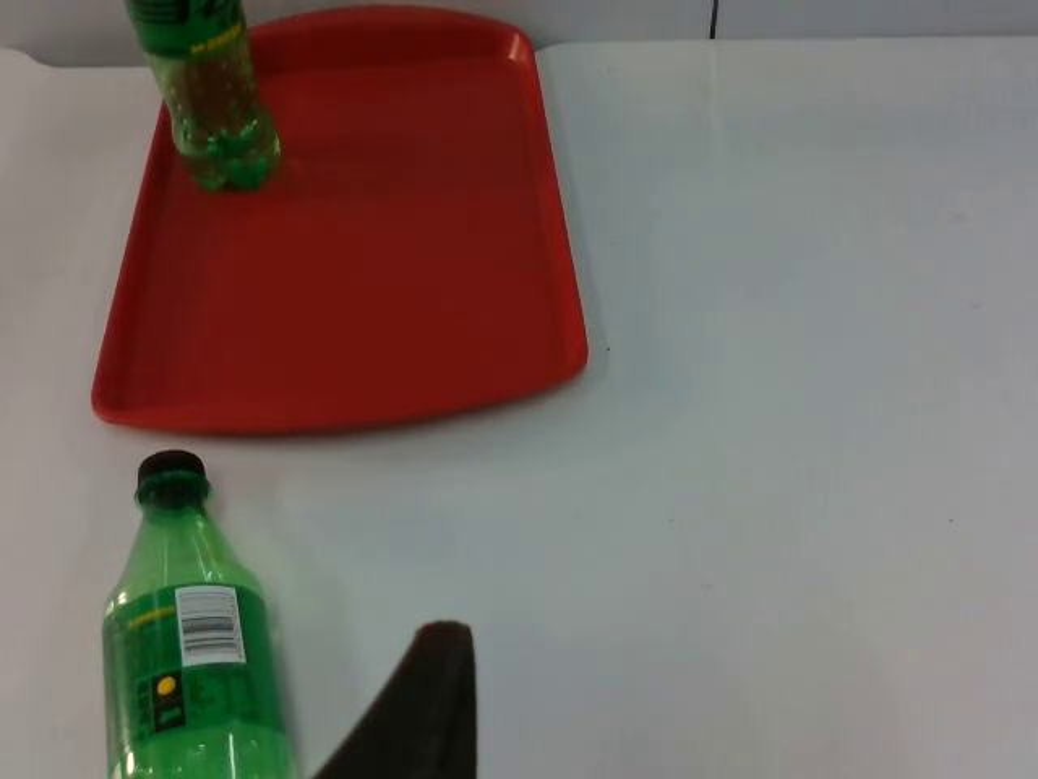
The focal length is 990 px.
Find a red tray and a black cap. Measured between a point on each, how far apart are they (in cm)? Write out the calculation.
Red tray: pixel (391, 283), depth ≈ 57.3 cm
Black cap: pixel (164, 461), depth ≈ 44.4 cm
Gap in the image plane ≈ 12.9 cm
Depth gap = 57.3 − 44.4 = 12.9 cm
Total distance = √(gap in the image plane² + depth gap²) = √(12.9² + 12.9²) = 18.2 cm
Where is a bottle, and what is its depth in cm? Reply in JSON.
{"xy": [192, 710], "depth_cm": 35.8}
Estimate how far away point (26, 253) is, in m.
0.608
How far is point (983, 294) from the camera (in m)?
0.545
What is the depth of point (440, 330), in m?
0.545
